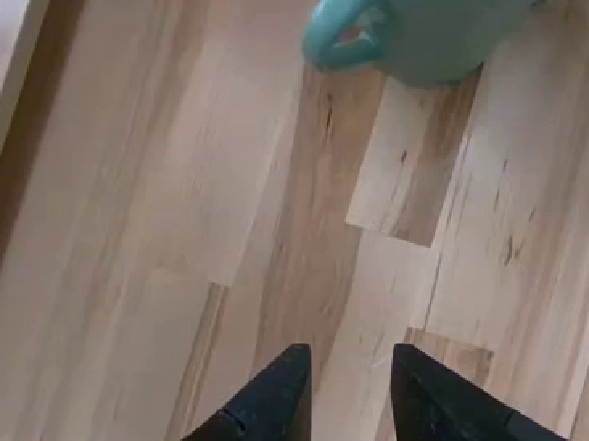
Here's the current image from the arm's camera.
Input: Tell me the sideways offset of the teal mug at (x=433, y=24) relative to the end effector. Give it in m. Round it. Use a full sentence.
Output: The lateral move that lines the hand up with the teal mug at (x=433, y=24) is 0.04m right.
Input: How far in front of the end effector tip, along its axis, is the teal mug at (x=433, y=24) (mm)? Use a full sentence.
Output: Counting only the direction the gripper points, the teal mug at (x=433, y=24) is ahead of the jaw tips by 117mm.
